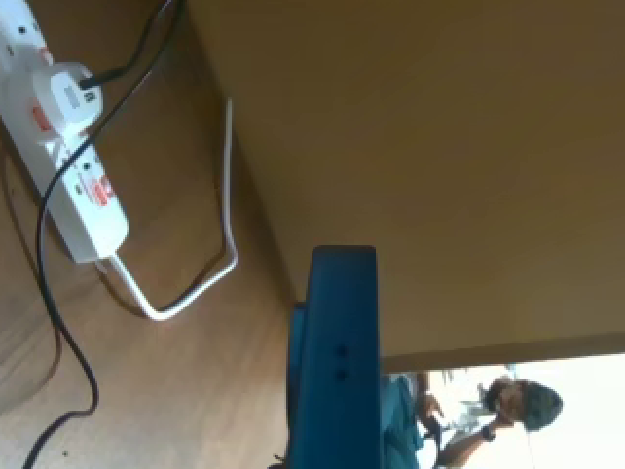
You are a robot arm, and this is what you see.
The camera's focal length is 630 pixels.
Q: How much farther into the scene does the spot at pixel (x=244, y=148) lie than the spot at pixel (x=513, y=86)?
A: 13 cm
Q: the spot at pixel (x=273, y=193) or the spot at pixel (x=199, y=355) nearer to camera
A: the spot at pixel (x=199, y=355)
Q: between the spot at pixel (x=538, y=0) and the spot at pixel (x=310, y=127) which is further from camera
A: the spot at pixel (x=310, y=127)
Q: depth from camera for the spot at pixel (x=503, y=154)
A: 83 cm
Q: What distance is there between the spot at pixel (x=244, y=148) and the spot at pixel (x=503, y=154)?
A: 36 cm
